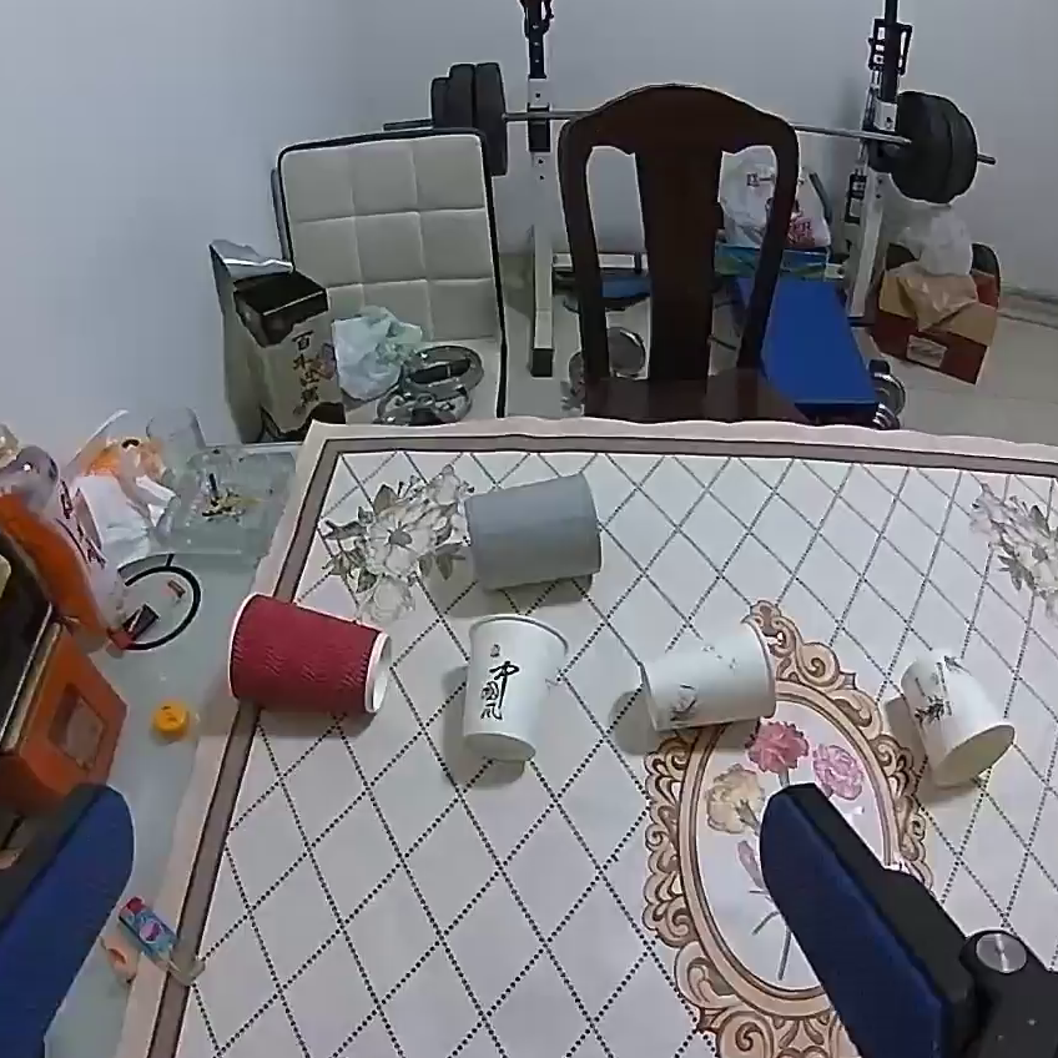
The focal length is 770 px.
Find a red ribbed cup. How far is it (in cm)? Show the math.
Location: (306, 674)
Edge pixels: (231, 645), (386, 675)
Size in pixels = √((386 - 231)² + (675 - 645)²) = 158 px
Actual size ≈ 11.5 cm
Distance from the camera = focal length · actual size / size in pixels = 770 · 11.5 / 158 = 56.0 cm
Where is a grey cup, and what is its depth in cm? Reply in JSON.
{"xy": [533, 533], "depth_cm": 59.4}
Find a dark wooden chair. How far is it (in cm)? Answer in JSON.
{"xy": [674, 256], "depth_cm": 118.8}
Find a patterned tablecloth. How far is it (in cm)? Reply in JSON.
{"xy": [437, 905], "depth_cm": 47.2}
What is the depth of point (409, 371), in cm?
135.5
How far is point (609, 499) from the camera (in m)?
0.701
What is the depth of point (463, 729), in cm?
51.9
